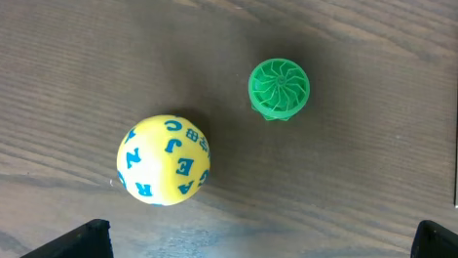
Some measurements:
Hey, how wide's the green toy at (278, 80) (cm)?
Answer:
That'd be about 5.0 cm.
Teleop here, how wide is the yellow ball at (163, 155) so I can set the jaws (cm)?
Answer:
6.2 cm, roughly.
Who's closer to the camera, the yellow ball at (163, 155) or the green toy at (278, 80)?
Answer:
The yellow ball is closest.
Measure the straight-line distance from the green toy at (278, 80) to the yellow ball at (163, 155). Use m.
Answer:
approx 0.112 m
